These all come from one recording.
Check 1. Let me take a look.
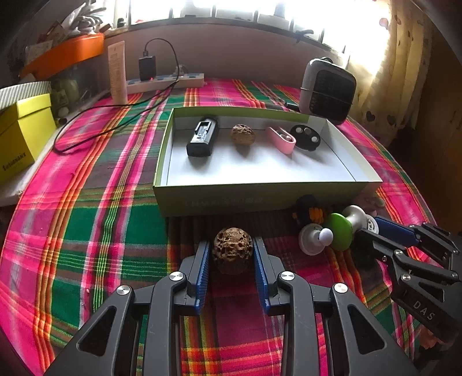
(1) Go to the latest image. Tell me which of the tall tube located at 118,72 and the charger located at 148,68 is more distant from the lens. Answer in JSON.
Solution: {"estimate": "charger"}
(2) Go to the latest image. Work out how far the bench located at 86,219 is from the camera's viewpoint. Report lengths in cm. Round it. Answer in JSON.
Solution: {"estimate_cm": 13}
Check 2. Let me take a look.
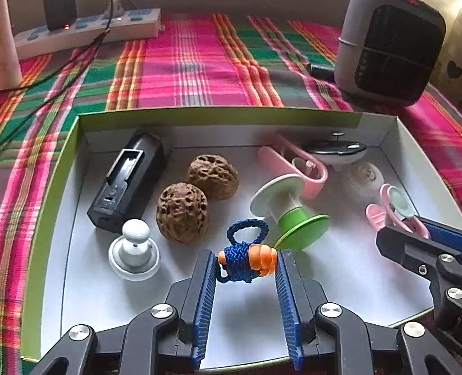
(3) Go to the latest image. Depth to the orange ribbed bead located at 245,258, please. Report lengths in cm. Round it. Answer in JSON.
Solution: {"estimate_cm": 12}
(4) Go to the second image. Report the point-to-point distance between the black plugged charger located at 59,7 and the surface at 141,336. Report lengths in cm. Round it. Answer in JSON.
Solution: {"estimate_cm": 42}
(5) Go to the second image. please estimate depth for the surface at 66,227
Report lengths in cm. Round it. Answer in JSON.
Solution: {"estimate_cm": 14}
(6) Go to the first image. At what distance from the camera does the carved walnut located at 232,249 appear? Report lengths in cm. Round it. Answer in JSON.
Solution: {"estimate_cm": 10}
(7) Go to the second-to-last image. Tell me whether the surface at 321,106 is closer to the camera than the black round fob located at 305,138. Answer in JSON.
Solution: {"estimate": false}
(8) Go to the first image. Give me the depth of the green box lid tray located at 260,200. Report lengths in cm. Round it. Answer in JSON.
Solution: {"estimate_cm": 14}
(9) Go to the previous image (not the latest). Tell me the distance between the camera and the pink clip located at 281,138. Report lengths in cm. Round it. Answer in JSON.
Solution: {"estimate_cm": 21}
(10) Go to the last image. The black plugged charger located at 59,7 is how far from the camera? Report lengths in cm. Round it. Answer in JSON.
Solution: {"estimate_cm": 28}
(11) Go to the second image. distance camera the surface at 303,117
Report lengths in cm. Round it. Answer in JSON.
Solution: {"estimate_cm": 19}
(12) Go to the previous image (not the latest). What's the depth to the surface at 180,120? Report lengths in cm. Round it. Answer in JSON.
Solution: {"estimate_cm": 22}
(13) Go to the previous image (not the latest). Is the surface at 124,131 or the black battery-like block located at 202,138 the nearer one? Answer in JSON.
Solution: {"estimate": "black battery-like block located at 202,138"}
